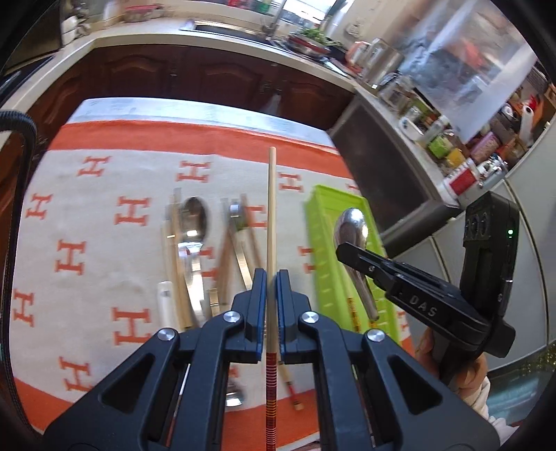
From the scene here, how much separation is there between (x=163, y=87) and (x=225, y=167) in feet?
1.841

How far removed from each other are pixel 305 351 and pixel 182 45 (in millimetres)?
812

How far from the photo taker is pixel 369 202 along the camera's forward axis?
2.628 ft

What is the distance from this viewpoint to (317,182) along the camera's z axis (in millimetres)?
426

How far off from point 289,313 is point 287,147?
16.53 inches

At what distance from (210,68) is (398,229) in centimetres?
89.8

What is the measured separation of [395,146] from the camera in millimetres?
671

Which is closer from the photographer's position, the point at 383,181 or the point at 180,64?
the point at 180,64

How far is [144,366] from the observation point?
0.046m

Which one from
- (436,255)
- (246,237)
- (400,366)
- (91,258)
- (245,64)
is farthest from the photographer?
(245,64)

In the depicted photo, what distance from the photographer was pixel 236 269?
263 millimetres

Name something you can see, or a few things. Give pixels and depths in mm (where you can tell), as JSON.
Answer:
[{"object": "window", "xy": [308, 10]}, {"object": "loose cutlery", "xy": [194, 249], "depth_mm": 251}]

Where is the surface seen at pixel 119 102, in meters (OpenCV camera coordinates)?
(-0.347, -0.260, 0.337)

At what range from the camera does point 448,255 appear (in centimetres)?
51.0

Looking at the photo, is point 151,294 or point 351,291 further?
point 351,291

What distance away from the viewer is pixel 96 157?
0.251 metres

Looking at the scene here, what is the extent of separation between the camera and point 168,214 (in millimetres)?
263

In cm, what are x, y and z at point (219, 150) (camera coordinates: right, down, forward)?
(-9.6, -12.1, 36.3)
